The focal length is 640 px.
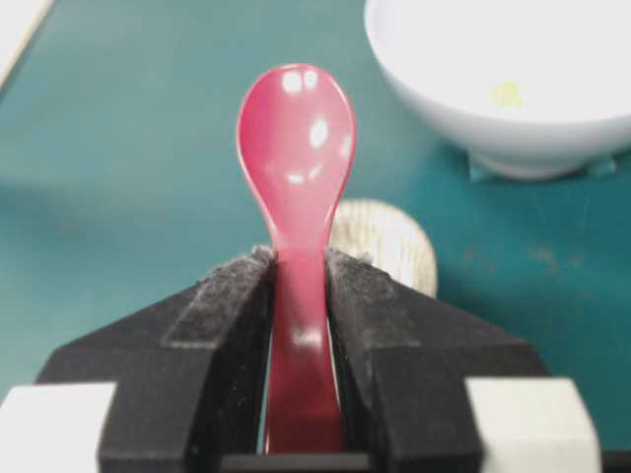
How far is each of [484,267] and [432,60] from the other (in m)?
0.119

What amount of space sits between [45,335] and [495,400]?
0.238 meters

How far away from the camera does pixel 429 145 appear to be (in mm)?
323

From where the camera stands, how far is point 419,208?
29.4 cm

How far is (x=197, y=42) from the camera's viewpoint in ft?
1.381

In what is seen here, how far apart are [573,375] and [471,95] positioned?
0.156 metres

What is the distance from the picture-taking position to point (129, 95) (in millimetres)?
390

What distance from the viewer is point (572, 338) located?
0.787ft

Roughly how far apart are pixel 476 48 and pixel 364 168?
9.1cm

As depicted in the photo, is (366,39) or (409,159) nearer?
(409,159)

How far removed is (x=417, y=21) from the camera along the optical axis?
32.5cm

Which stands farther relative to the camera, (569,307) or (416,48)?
(416,48)

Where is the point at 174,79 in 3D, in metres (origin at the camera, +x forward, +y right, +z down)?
(0.395, -0.085, -0.103)

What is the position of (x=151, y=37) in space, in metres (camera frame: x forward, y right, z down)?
(0.433, -0.108, -0.141)

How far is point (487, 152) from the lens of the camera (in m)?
0.263

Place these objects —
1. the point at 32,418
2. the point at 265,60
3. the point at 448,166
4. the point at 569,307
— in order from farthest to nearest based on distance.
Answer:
the point at 265,60, the point at 448,166, the point at 569,307, the point at 32,418

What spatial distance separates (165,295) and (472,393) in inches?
8.50

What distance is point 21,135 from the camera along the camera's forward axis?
0.376m

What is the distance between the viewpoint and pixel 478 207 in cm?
29.0

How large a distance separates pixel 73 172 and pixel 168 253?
0.090m

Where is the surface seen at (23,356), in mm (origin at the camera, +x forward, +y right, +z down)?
(267, -120, 46)

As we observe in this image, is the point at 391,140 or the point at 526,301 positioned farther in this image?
the point at 391,140

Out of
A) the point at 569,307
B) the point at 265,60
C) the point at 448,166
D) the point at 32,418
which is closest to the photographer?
the point at 32,418
